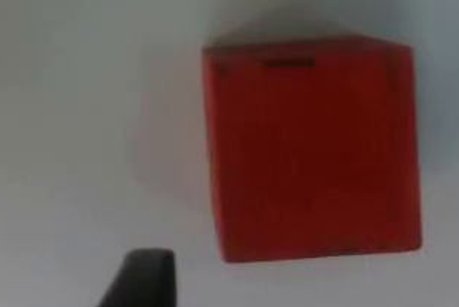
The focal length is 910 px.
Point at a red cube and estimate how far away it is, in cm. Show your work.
Position in the image: (310, 119)
Opposite edges: (210, 155), (417, 141)
Span in pixels = sqrt((417 - 210)**2 + (155 - 141)**2) = 207 px
Real span ~ 4.8 cm
Depth = focal length * real span / span in pixels = 910 * 4.8 / 207 = 21.1 cm
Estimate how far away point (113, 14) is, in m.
0.26
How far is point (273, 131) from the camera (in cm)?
21.2
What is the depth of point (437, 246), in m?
0.27
